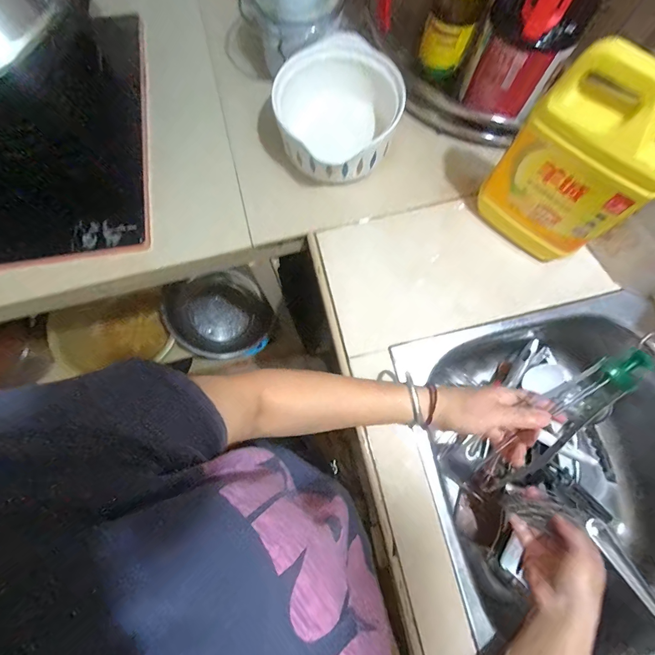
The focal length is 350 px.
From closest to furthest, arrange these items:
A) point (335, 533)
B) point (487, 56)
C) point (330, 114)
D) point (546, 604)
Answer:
point (335, 533) < point (546, 604) < point (487, 56) < point (330, 114)

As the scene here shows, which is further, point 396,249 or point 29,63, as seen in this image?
point 396,249

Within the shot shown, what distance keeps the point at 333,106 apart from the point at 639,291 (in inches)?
19.59

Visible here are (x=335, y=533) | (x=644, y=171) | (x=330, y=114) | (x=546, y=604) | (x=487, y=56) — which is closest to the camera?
(x=335, y=533)

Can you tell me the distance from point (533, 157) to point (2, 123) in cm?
60.0

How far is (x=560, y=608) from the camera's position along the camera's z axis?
35.8cm

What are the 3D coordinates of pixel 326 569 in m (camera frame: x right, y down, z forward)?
(-0.001, 0.153, 0.219)

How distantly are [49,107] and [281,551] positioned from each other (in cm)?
56.0

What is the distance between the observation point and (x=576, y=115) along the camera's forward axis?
322 millimetres

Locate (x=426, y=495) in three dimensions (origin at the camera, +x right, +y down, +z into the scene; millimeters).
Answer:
(124, 212, 436)

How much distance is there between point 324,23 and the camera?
0.461m

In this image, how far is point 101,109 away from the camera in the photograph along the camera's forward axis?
0.528 metres

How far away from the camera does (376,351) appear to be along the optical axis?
0.464 m

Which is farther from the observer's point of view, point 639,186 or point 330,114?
point 330,114

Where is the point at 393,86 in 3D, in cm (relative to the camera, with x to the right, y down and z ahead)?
(8.7, -31.8, 45.6)

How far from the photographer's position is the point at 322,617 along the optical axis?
19.9cm

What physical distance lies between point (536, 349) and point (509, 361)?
0.151 feet

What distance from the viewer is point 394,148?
1.649ft

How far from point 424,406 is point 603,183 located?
0.286 meters

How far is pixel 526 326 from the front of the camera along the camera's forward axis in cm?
46.9

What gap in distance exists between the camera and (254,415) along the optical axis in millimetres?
336

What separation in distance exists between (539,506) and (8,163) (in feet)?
2.739

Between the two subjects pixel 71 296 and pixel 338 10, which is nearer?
pixel 338 10
